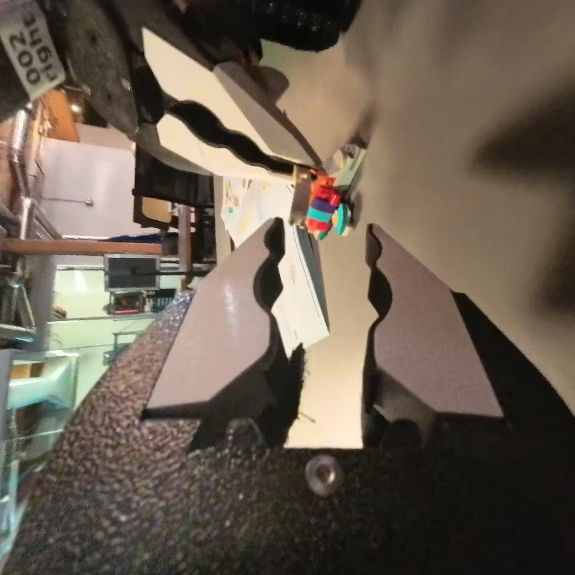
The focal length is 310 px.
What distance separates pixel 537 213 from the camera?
102 mm

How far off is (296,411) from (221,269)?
244 millimetres

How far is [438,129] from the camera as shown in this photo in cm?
14.0

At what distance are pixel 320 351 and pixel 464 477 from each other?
0.714 ft

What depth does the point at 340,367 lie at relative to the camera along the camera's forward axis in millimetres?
235

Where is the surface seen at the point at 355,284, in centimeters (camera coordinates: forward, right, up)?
(21.3, 4.9, 0.4)

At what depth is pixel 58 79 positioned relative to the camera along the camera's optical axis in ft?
0.609

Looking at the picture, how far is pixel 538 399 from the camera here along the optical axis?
0.062 metres

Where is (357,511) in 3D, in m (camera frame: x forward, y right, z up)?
(0.048, 0.011, -0.032)

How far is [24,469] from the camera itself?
18.375 ft

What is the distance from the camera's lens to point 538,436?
57 millimetres

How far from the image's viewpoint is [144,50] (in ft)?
0.493

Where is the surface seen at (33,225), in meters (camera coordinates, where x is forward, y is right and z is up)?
(5.055, -3.718, 0.992)

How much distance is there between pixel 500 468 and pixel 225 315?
2.67 inches

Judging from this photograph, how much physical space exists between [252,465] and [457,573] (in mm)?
31

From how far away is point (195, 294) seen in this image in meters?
0.096
